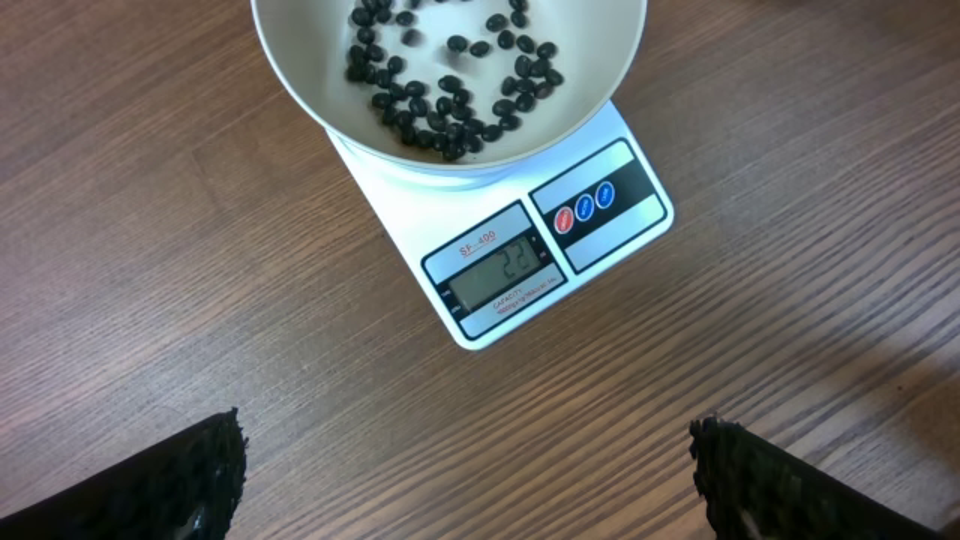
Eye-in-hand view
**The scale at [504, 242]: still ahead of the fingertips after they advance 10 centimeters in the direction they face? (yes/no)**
Yes

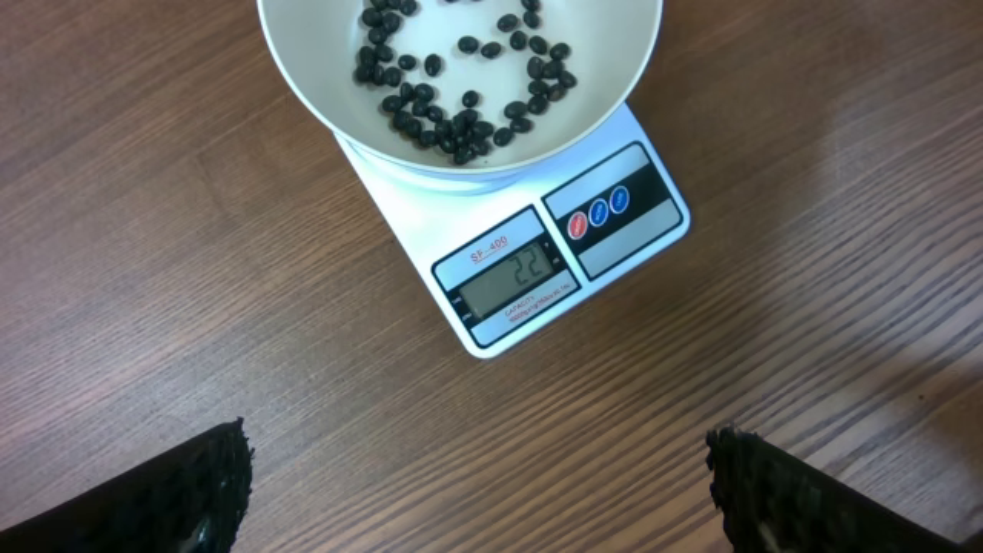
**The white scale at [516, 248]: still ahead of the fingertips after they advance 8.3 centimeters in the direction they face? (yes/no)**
Yes

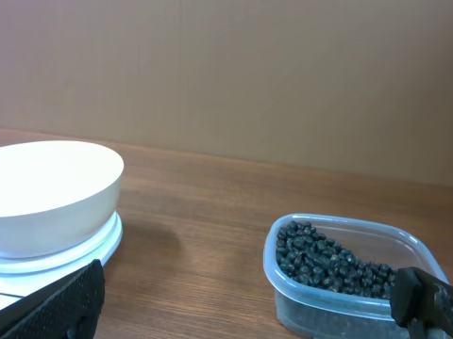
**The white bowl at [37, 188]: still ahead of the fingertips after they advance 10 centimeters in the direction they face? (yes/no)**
Yes

